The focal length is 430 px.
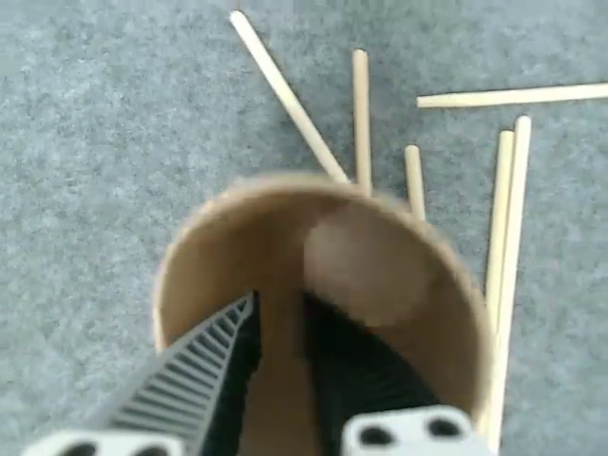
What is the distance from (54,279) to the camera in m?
0.18

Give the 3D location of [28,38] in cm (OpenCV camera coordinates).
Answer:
(-10.6, -7.4, 17.3)

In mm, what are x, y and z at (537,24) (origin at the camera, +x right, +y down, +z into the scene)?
(98, -80, 174)

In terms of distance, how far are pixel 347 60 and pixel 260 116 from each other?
0.04 meters

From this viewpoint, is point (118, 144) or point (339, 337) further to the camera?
point (118, 144)

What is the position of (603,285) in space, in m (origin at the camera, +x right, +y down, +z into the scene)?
(0.129, 0.026, 0.180)

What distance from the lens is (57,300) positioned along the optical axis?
0.18m

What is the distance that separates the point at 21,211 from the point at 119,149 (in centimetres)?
4.7

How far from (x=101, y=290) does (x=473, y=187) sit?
16.0 cm

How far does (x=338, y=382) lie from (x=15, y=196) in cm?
15.6

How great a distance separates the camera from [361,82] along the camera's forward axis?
6.86 inches

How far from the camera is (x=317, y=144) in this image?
6.93 inches

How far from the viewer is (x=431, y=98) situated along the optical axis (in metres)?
0.18

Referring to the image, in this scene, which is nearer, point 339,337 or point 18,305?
point 339,337

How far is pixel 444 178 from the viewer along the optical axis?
178 millimetres

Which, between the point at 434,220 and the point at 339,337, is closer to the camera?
the point at 339,337

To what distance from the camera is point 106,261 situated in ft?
0.59

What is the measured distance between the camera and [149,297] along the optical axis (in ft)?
0.60

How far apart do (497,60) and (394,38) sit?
42 mm

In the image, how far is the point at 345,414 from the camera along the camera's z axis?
0.08 m
